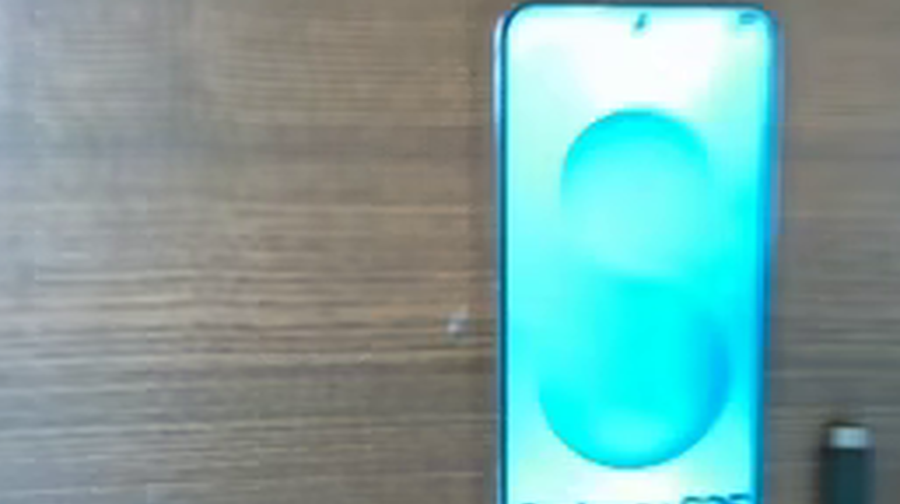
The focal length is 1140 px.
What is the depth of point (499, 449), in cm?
29.8
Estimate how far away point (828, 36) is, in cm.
29.8
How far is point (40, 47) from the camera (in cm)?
26.6
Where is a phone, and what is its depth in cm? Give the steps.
Location: (639, 85)
Edges: (502, 283), (765, 283)
Span in pixels = 765 - 502 = 263 px
Actual span ≈ 6.8 cm
Depth = focal length · actual span / span in pixels = 1140 · 6.8 / 263 = 29.5 cm
